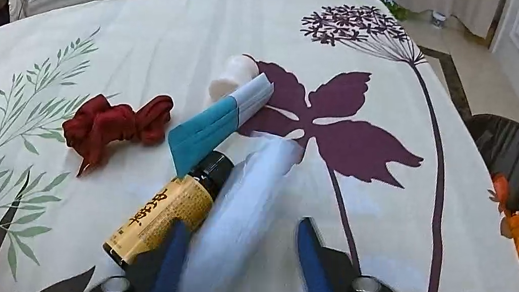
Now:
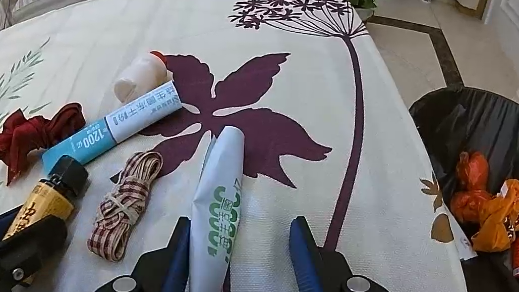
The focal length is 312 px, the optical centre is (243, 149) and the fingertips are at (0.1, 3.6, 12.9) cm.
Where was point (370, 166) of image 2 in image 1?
[451, 176]
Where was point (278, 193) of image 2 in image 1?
[390, 195]
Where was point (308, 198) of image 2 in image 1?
[415, 199]
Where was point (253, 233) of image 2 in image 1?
[376, 229]
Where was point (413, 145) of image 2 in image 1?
[478, 161]
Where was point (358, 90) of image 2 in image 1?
[431, 112]
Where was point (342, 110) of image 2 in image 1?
[423, 128]
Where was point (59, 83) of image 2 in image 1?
[126, 74]
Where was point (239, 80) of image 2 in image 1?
[332, 93]
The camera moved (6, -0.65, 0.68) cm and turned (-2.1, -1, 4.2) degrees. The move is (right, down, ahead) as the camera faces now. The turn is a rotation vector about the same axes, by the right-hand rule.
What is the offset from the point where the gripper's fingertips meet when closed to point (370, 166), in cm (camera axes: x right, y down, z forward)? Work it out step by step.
In image 1: (451, 176)
Lens distortion: too large to triangulate
Depth by eye ~ 13.5 cm
Right of the camera ~ 5.9 cm
Down from the camera ~ 0.8 cm
Offset = (right, down, depth) - fingertips = (5.9, 0.8, 13.5) - (0.1, 3.6, 12.9) = (5.8, -2.8, 0.6) cm
Would the fingertips close on that exact spot? no
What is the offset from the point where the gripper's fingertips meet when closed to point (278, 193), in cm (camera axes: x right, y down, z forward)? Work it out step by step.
In image 1: (390, 195)
Lens distortion: too large to triangulate
Depth by eye ~ 13.2 cm
Right of the camera = (x - centre x) * depth / focal length = (278 - 243) * 13.2 / 312 = 1.5 cm
Down from the camera = (y - centre y) * depth / focal length = (193 - 149) * 13.2 / 312 = 1.9 cm
Offset = (right, down, depth) - fingertips = (1.5, 1.9, 13.2) - (0.1, 3.6, 12.9) = (1.4, -1.7, 0.3) cm
Would the fingertips close on that exact spot? maybe
